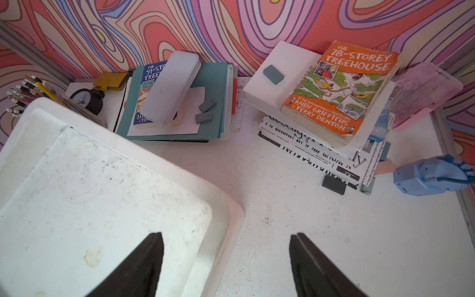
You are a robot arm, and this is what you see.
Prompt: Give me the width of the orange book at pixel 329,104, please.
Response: 0.132 m

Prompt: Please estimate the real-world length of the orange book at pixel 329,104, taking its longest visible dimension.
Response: 0.203 m

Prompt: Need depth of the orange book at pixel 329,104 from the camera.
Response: 0.311 m

